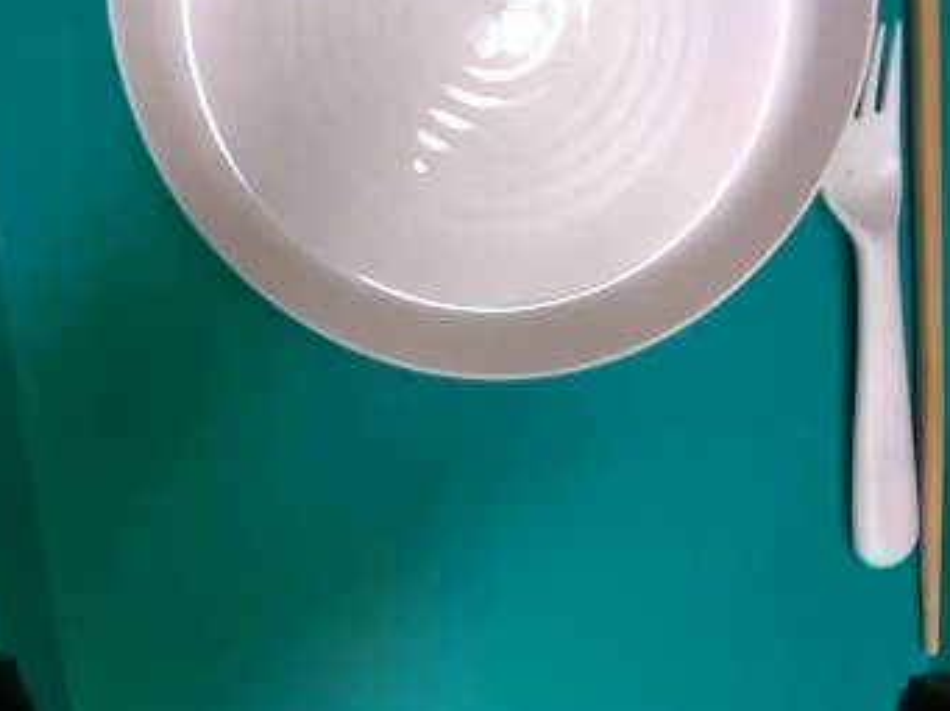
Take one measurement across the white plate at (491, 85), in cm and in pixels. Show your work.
True size: about 17.6 cm
Edge pixels: (140, 128), (839, 128)
Size in the image = 839 - 140 = 699 px
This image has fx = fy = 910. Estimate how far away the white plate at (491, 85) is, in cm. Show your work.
Distance from the camera = focal length * true size / size in the image = 910 * 17.6 / 699 = 22.9 cm
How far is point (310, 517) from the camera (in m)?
0.26
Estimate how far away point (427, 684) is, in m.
0.28
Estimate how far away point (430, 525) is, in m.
0.27
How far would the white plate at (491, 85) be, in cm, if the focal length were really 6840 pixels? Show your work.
Distance from the camera = focal length * true size / size in the image = 6840 * 17.6 / 699 = 172.2 cm
